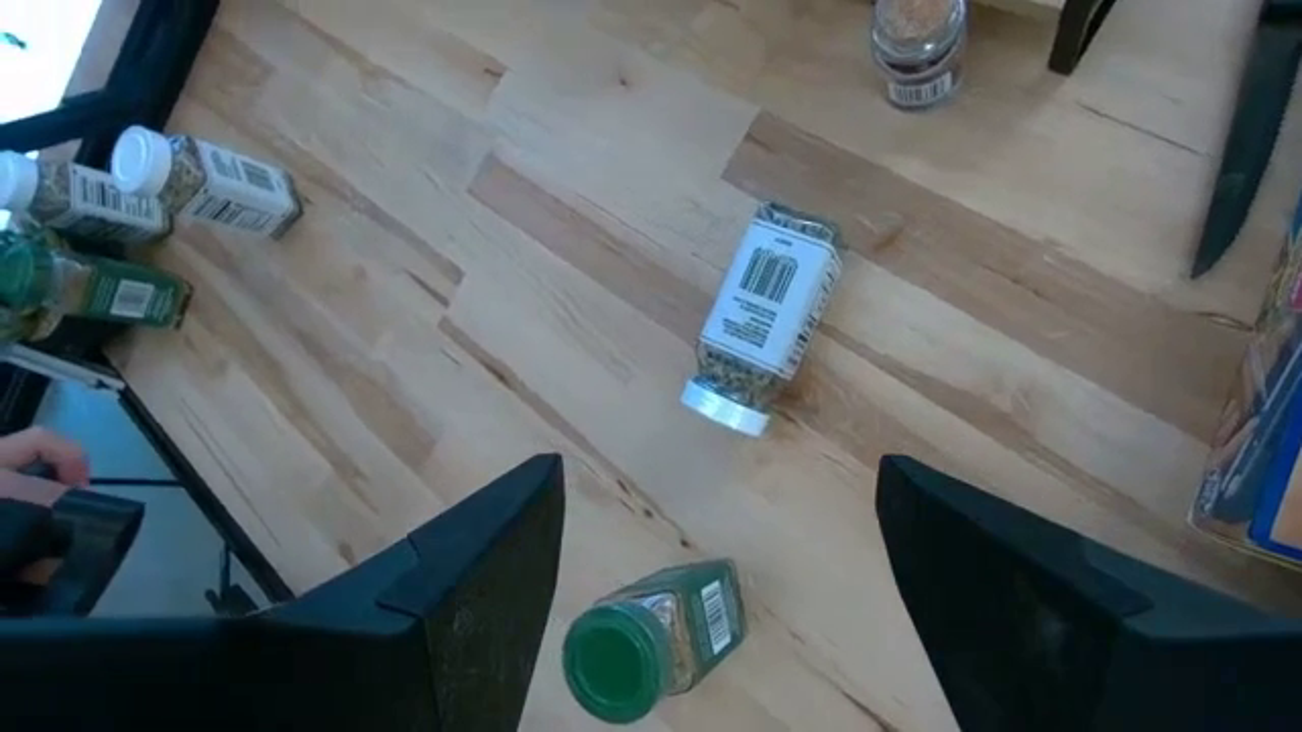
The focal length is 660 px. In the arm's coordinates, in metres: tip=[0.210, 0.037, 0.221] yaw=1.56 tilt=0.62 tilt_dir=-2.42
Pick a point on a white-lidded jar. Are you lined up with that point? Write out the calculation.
White-lidded jar: pixel (763, 318)
Going straight down, the gripper lands at: (891, 445)
Offset right in the image ≈ -0.051 m
Offset up in the image ≈ 0.060 m
Image right, in the arm's axes = (cos(yaw), sin(yaw)) = (cos(1.56), sin(1.56)) = (0.011, 1.000)
Image up, in the arm's axes = (-sin(yaw), cos(yaw)) = (-1.000, 0.011)
Move = offset right · image right + offset up · image up = -0.051 · (0.011, 1.000) + 0.060 · (-1.000, 0.011) = (-0.061, -0.050) m
Goal = tip + move = (0.210, 0.037) + (-0.061, -0.050) = (0.149, -0.013) m
Length of the move = √((-0.061)² + (-0.050)²) = 0.079 m
Lined up (within 0.02 m)? 0.079 ≥ 0.02, so no
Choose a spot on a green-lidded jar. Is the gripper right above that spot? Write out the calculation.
Green-lidded jar: pixel (652, 641)
Going straight down, the gripper lands at: (891, 445)
Offset right in the image ≈ -0.077 m
Offset up in the image ≈ -0.073 m
Image right, in the arm's axes = (cos(yaw), sin(yaw)) = (cos(1.56), sin(1.56)) = (0.011, 1.000)
Image up, in the arm's axes = (-sin(yaw), cos(yaw)) = (-1.000, 0.011)
Move = offset right · image right + offset up · image up = -0.077 · (0.011, 1.000) + (-0.073) · (-1.000, 0.011) = (0.072, -0.078) m
Goal = tip + move = (0.210, 0.037) + (0.072, -0.078) = (0.282, -0.041) m
Length of the move = √(0.072² + (-0.078)²) = 0.106 m
Lined up (within 0.02 m)? 0.106 ≥ 0.02, so no
